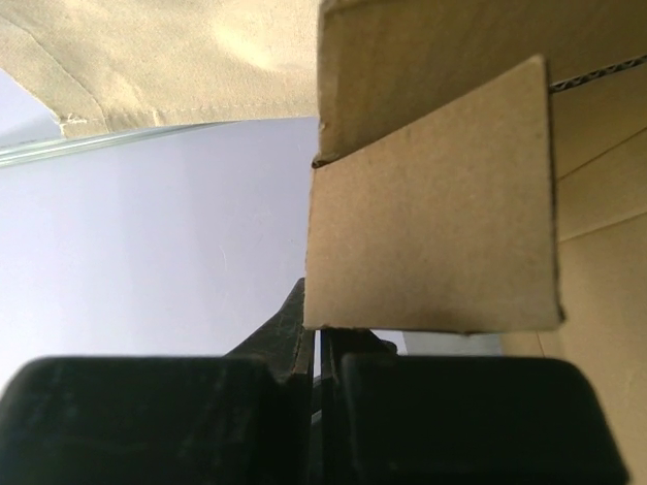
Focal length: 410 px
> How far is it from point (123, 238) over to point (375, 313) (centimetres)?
82
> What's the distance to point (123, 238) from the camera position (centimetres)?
80
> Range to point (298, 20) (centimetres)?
17
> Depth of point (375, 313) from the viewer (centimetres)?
8
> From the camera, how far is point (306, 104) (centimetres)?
24
